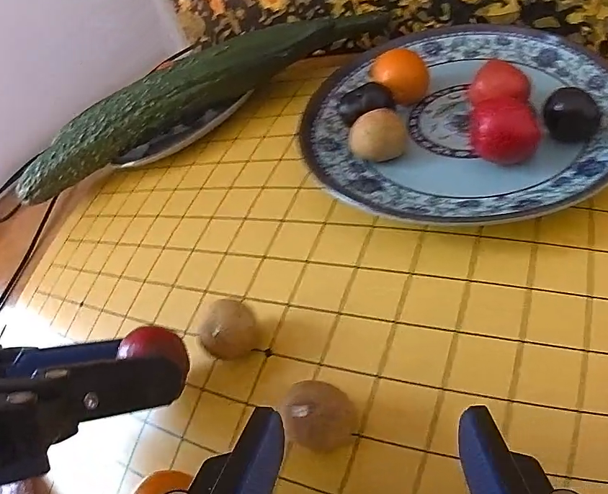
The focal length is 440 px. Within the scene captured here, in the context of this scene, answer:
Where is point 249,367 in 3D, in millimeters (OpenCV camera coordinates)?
(-23, 48, 173)

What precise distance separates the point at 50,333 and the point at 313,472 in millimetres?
198

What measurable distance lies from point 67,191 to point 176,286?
221mm

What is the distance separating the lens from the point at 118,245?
26.7cm

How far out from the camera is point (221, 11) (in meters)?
0.340

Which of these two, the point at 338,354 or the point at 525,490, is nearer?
the point at 525,490

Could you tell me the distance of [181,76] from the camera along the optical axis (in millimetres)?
273

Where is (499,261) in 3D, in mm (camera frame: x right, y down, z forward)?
(76, 4, 161)

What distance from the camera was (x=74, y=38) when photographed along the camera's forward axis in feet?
1.270

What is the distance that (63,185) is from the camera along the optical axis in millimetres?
308

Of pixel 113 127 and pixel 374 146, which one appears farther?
pixel 113 127

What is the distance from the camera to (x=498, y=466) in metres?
0.076

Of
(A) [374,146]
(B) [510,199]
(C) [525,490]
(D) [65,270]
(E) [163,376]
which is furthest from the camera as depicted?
(D) [65,270]

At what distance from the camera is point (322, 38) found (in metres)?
0.264

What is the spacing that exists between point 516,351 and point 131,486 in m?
0.164

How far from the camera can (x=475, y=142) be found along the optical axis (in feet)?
0.586

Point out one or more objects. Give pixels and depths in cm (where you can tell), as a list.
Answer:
- blue-patterned plate (445, 205): 17.7 cm
- apple (150, 342): 15.8 cm
- small orange (161, 490)

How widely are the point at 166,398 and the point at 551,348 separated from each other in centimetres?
13.6
